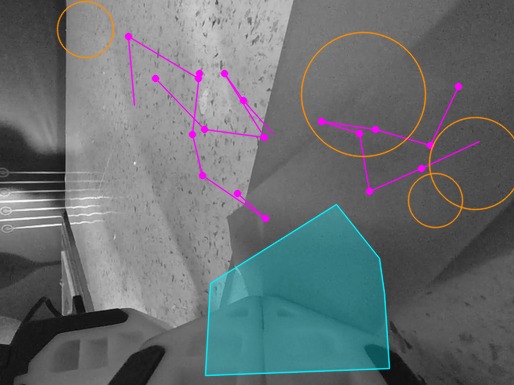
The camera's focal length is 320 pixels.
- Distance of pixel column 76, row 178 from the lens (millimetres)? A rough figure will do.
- 438 millimetres
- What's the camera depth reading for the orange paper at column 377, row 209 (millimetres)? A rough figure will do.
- 65 millimetres
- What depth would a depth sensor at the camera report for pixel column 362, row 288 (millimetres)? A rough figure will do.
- 70 millimetres
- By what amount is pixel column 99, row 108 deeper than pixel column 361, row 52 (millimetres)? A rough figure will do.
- 234 millimetres
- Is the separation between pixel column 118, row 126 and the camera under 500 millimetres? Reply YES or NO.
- YES
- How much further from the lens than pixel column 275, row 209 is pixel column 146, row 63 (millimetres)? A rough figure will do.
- 102 millimetres
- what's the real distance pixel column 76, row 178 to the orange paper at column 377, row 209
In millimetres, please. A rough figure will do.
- 467 millimetres
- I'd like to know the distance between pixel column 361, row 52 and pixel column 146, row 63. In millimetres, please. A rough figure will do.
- 163 millimetres
